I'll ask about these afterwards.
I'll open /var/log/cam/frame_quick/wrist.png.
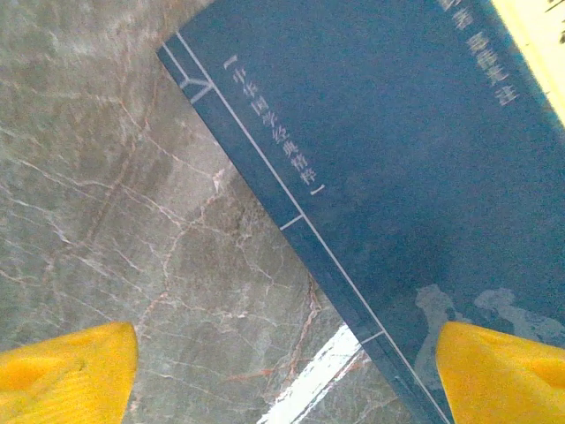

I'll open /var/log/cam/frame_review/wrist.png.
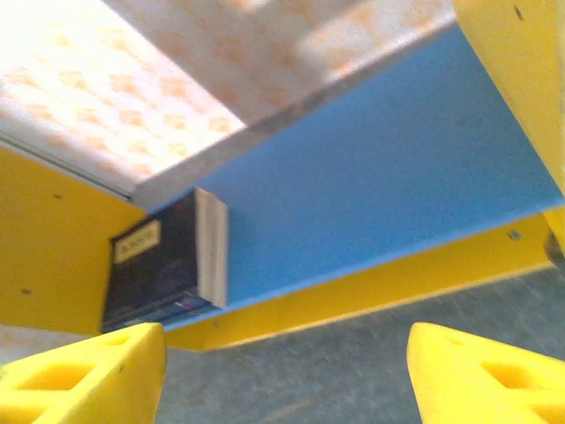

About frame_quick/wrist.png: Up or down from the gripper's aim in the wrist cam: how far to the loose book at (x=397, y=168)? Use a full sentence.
On the wrist cam picture, the loose book at (x=397, y=168) is away from where the fingers aim, vertically, by 38 millimeters up.

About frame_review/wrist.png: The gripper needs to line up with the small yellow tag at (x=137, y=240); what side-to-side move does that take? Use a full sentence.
The horizontal offset in the image from the tool tip to the small yellow tag at (x=137, y=240) is 194 millimeters left.

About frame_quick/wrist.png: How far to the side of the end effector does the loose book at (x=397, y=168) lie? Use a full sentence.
The left/right displacement of the loose book at (x=397, y=168) relative to the tool tip is 34 millimeters right.

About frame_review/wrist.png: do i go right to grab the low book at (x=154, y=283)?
No

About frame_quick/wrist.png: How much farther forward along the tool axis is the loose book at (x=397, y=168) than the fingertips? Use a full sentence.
Depth-wise, along the approach, the loose book at (x=397, y=168) lies in front of the fingers by 32 millimeters.

